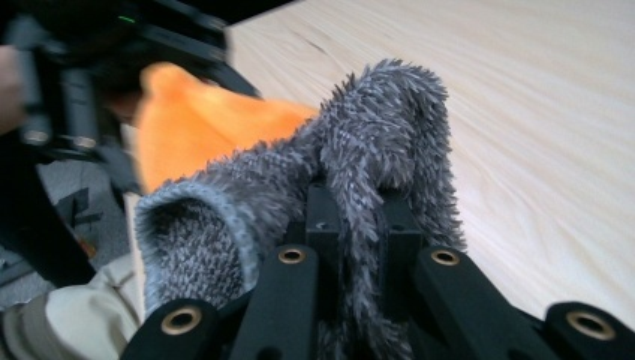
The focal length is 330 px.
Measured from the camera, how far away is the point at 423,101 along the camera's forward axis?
95mm

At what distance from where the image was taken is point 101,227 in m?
1.254

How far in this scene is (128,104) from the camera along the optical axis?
0.202 meters

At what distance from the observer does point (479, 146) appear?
10.17 inches

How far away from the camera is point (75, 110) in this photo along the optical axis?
0.161m

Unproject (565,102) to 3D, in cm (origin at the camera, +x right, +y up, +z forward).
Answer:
(21.2, 6.6, 27.6)

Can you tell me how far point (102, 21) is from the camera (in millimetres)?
175

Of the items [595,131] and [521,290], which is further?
[595,131]

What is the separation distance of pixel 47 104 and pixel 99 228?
1319mm

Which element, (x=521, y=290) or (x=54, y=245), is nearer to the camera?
(x=521, y=290)

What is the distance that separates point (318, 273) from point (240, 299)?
19 millimetres

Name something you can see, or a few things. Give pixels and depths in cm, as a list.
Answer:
- fuzzy grey sock (375, 128): 9.0 cm

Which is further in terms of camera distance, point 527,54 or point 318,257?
point 527,54

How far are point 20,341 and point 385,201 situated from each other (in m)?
0.389

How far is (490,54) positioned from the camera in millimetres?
344

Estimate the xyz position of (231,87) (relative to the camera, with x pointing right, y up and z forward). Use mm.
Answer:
(-46, 49, 174)

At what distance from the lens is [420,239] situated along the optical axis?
7.3cm

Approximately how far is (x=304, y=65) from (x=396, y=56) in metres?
0.109
